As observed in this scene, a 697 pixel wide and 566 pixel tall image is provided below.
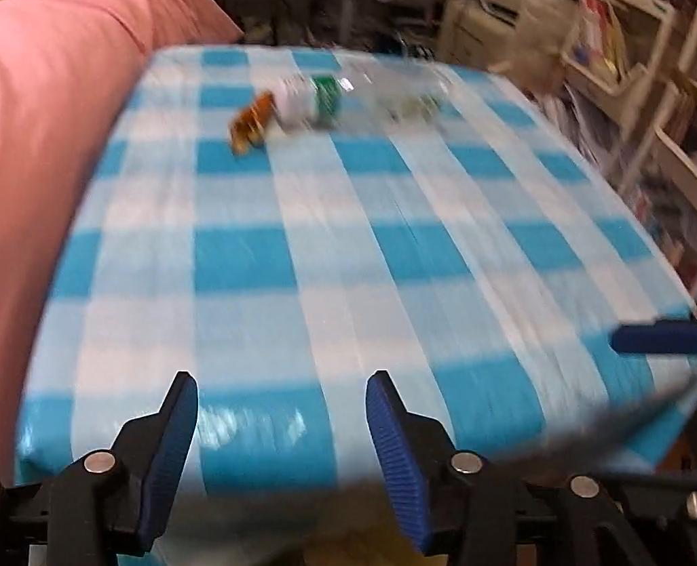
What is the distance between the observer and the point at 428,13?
1.436 meters

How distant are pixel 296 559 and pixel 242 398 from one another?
379mm

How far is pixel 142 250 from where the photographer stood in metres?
0.212

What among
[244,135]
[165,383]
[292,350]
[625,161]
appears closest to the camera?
[165,383]

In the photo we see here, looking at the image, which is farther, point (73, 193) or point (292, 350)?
point (73, 193)

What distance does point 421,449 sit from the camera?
0.282ft

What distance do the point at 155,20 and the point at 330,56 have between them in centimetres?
26.2

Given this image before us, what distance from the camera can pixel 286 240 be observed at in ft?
0.792

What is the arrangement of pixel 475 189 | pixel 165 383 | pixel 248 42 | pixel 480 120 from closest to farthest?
pixel 165 383
pixel 475 189
pixel 480 120
pixel 248 42

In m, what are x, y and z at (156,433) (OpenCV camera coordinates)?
(-0.041, 0.034, 0.081)

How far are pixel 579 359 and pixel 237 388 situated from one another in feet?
0.637

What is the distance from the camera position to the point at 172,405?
9.2cm

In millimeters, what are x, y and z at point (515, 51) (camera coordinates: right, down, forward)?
(475, -609, 943)

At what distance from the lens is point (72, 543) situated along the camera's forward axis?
47 millimetres

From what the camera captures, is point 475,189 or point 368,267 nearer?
point 368,267

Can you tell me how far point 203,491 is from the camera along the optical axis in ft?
0.495

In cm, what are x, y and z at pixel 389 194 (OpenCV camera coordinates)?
(3.0, -6.3, 29.5)

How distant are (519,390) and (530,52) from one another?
42.76 inches

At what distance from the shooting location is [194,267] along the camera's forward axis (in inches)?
8.39

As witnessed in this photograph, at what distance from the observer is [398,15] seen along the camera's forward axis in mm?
1501

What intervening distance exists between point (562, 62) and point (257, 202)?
1070 millimetres

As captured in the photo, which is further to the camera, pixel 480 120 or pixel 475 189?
pixel 480 120

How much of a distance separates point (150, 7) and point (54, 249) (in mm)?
473
